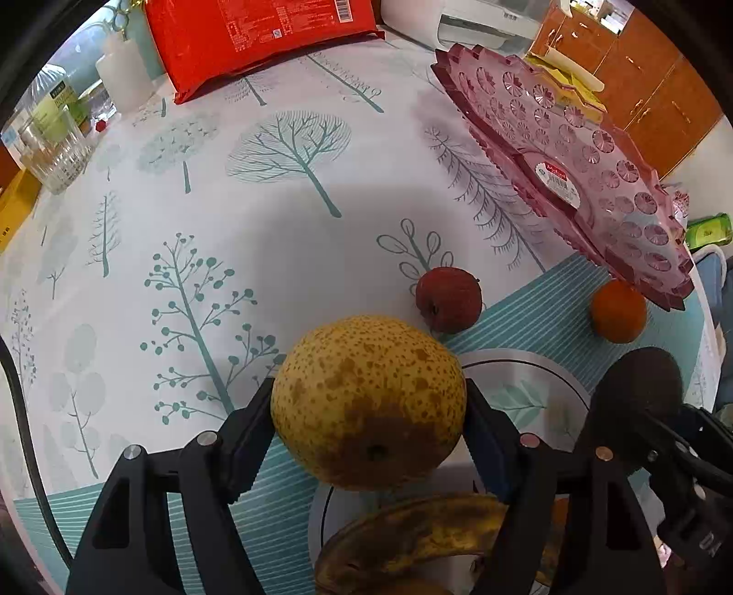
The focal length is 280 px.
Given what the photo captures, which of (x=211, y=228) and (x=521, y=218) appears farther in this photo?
(x=521, y=218)

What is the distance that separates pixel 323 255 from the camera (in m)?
0.152

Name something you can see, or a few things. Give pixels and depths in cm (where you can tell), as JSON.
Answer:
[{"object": "tree-patterned tablecloth", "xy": [206, 196], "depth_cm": 15.8}, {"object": "speckled yellow-brown pear", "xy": [366, 403], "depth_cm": 7.4}, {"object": "red lychee", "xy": [449, 300], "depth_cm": 12.2}, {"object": "spotted overripe banana", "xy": [412, 536], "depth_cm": 8.8}, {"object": "red packet", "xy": [260, 41]}]

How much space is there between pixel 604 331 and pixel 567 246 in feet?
0.243

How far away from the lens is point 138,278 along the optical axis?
137mm

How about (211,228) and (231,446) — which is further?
(211,228)

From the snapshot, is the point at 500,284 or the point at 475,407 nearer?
the point at 475,407

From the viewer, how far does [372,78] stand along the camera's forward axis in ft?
0.725

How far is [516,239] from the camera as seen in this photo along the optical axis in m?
0.170

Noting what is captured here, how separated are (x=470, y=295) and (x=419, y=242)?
0.052 meters

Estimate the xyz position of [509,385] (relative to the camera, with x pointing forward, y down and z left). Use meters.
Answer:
(0.139, 0.042, -0.081)

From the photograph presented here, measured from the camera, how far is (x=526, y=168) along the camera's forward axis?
0.320 ft

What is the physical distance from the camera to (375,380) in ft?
0.250

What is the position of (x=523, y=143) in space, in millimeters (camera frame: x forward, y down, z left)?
(205, -162, -153)

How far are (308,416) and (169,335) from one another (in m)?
0.109

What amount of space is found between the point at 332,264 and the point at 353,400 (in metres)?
0.093

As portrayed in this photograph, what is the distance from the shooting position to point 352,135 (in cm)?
18.5

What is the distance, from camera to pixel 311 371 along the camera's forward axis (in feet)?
0.263
